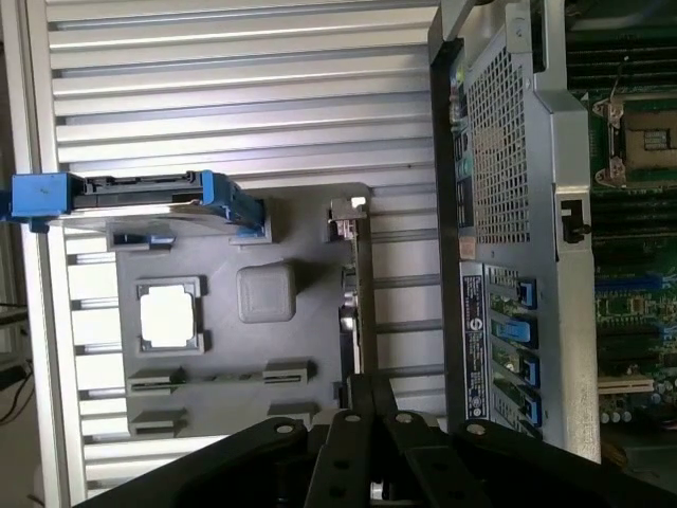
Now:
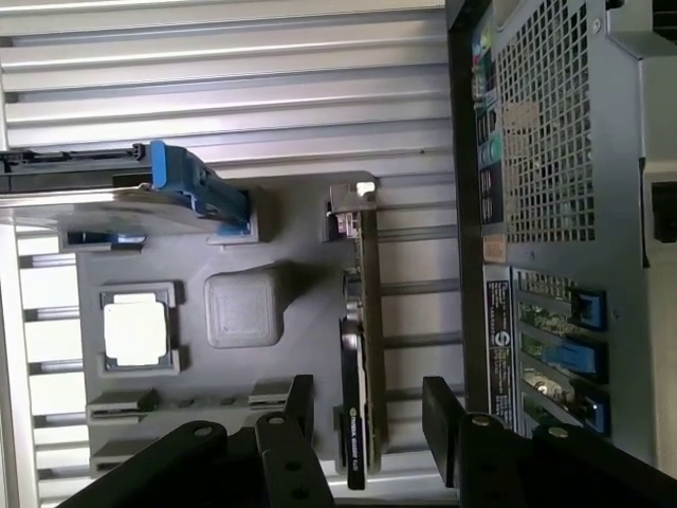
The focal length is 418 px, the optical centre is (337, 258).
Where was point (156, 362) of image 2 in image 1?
[184, 344]
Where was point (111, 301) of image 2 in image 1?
[146, 292]
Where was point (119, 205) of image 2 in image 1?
[170, 215]
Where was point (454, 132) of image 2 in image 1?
[435, 151]
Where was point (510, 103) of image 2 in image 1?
[477, 129]
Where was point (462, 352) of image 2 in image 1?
[442, 336]
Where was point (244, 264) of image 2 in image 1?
[259, 261]
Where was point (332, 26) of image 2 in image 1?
[332, 60]
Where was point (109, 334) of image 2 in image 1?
[145, 321]
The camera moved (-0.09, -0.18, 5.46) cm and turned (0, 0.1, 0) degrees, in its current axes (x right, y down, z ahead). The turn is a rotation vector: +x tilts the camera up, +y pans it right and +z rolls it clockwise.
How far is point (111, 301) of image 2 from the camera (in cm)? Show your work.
In image 1: (146, 292)
Lens distortion: small
Without the rotation = (146, 292) rotated by (0, -0.1, 0) degrees = (145, 292)
Parallax in x = 145 - 111 = 34 px
Pixels from centre = 145 - 337 = -192 px
Depth = (focal length · move right - pixels from centre · move ahead) / parallax = (418 · (-0.09) - (-192) · 5.46) / 34 = (-37.62 - (-1048.32)) / 34 = 1010.7 / 34 = 29.7 cm
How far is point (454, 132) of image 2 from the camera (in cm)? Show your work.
In image 1: (435, 151)
Lens distortion: small
Without the rotation = (435, 151) rotated by (0, -0.1, 0) degrees = (434, 151)
Parallax in x = 434 - 454 = -20 px
Pixels from centre = 434 - 337 = 97 px
Depth = (focal length · move right - pixels from centre · move ahead) / parallax = (418 · (-0.09) - 97 · 5.46) / (-20) = (-37.62 - 529.62) / (-20) = -567.24 / (-20) = 28.4 cm
